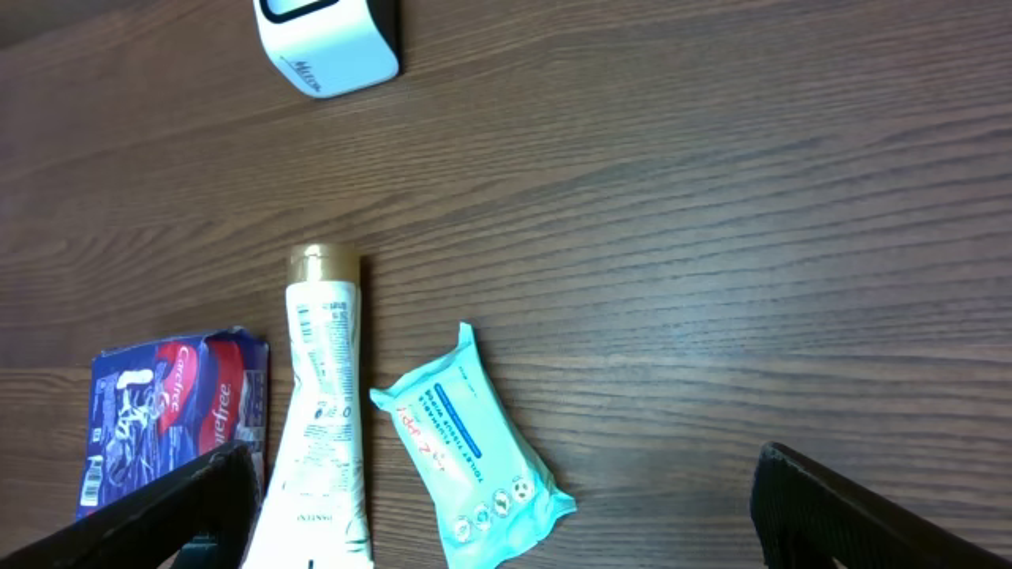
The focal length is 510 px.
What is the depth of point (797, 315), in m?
0.273
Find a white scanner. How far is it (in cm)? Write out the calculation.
Pixel: (328, 38)
Edge pixels: (264, 48), (394, 48)
Apparent size = 394 - 264 = 130 px
True size ~ 9.3 cm
Distance from the camera = focal length * true size / apparent size = 510 * 9.3 / 130 = 36.5 cm
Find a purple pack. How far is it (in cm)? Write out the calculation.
Pixel: (177, 402)
Edge pixels: (87, 435), (264, 401)
Apparent size = sqrt((264 - 87)**2 + (435 - 401)**2) = 180 px
True size ~ 12.2 cm
Distance from the camera = focal length * true size / apparent size = 510 * 12.2 / 180 = 34.6 cm
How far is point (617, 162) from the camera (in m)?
0.323
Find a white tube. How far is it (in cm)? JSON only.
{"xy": [310, 536], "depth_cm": 30.9}
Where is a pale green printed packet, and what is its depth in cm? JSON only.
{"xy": [500, 500], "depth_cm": 27.9}
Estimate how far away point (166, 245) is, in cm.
44.4
